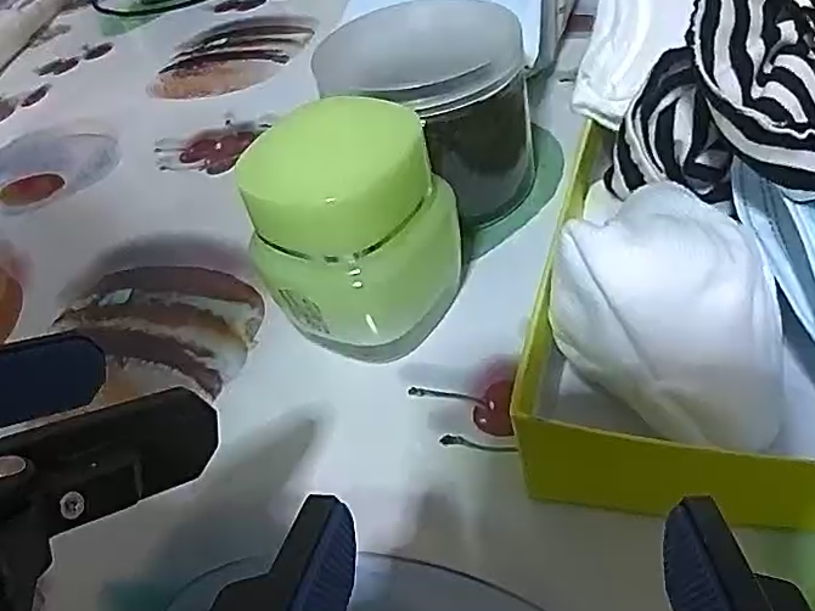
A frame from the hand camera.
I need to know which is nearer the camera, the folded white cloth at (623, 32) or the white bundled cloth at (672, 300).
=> the white bundled cloth
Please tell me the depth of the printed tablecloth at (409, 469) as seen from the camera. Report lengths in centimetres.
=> 19.2 cm
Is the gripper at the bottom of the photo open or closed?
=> It is open.
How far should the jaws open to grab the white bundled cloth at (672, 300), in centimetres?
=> 5.4 cm
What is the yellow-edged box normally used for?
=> Holding or storing things.
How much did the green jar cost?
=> The photo doesn't show what the green jar cost, so I can't tell.
